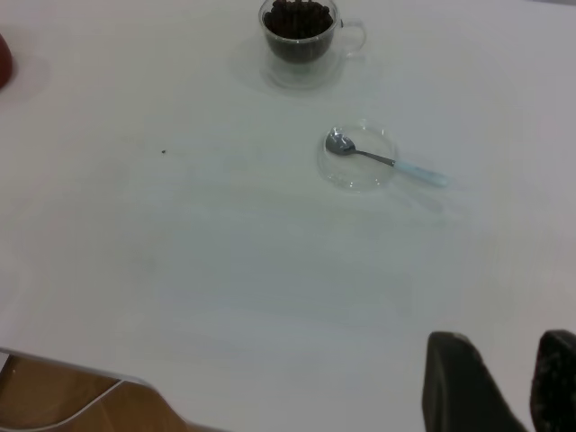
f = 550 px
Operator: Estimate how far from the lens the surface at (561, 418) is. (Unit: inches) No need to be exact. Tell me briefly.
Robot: Looking through the camera, the surface at (561, 418) is about 5 inches away.
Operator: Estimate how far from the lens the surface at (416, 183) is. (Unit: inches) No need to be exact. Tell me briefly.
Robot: Looking through the camera, the surface at (416, 183) is about 22 inches away.
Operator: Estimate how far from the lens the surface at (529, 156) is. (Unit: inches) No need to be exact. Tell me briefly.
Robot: Looking through the camera, the surface at (529, 156) is about 23 inches away.
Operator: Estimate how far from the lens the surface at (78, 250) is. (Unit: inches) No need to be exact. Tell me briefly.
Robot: Looking through the camera, the surface at (78, 250) is about 21 inches away.
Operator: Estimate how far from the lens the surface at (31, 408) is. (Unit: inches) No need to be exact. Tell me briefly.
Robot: Looking through the camera, the surface at (31, 408) is about 49 inches away.
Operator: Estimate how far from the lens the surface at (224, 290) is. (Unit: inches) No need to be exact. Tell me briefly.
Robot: Looking through the camera, the surface at (224, 290) is about 20 inches away.
